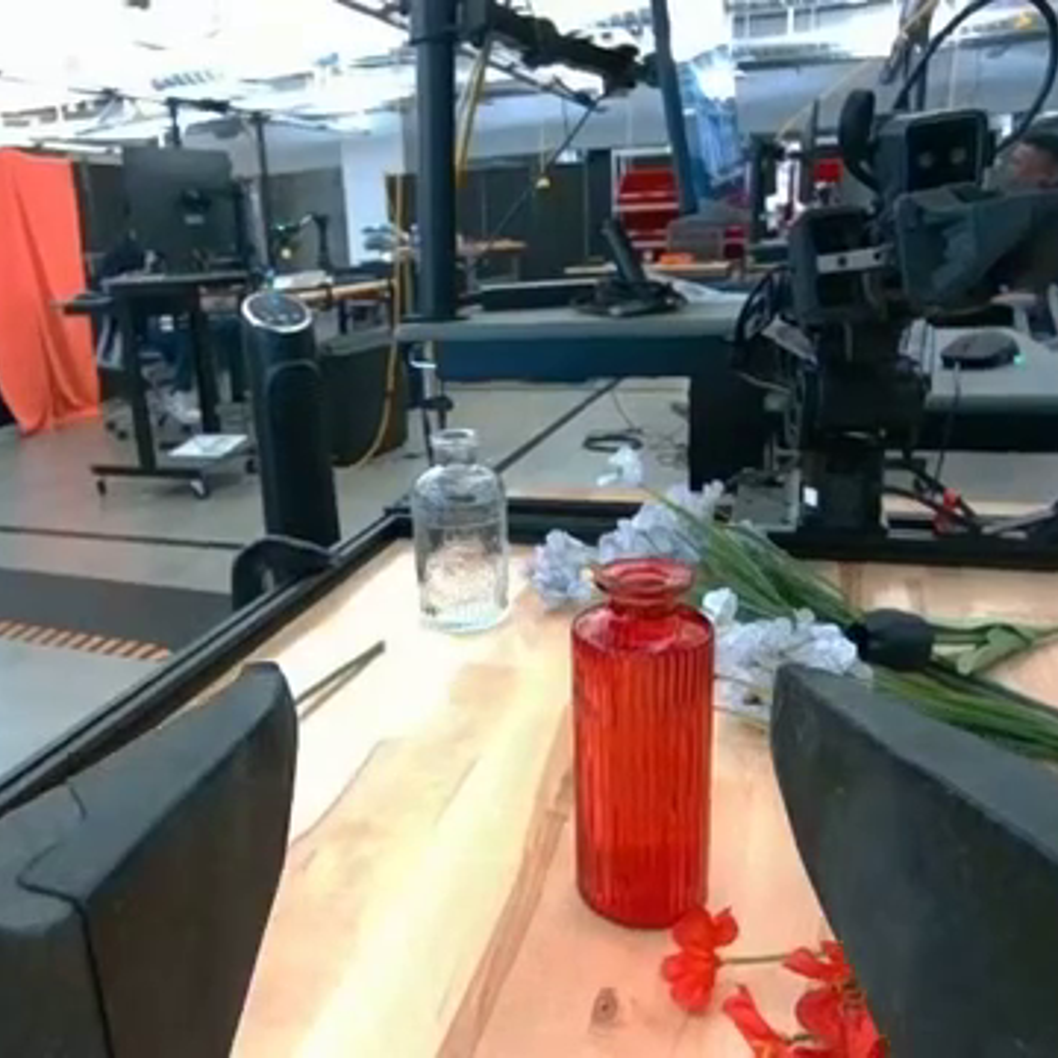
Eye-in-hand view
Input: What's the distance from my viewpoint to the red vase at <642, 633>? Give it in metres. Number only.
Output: 0.328
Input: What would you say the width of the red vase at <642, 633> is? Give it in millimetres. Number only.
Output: 46
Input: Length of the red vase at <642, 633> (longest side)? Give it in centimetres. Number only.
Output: 13.5
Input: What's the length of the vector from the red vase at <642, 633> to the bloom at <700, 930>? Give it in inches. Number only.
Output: 4.2
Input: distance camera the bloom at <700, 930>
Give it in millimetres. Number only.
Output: 331
